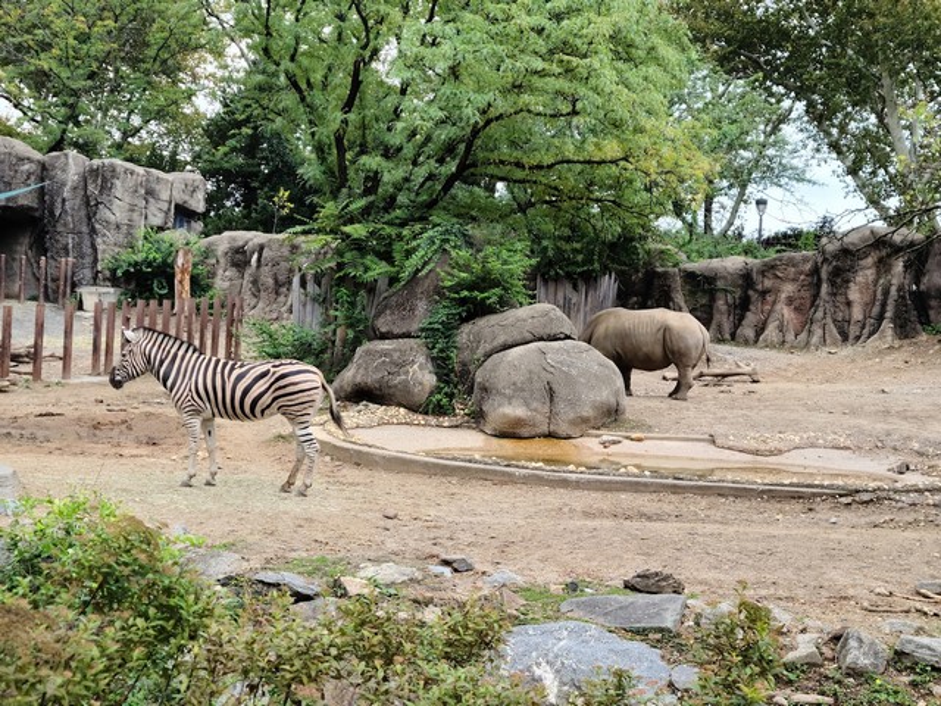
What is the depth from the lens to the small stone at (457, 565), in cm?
574.6
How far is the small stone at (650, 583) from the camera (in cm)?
532.4
